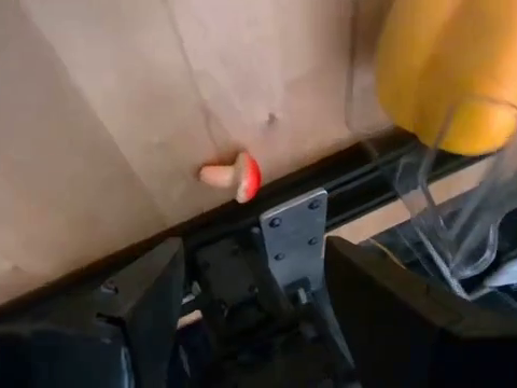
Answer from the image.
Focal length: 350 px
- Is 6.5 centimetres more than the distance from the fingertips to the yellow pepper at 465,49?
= no
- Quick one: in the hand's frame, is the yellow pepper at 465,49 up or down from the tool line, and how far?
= up 6.1 centimetres
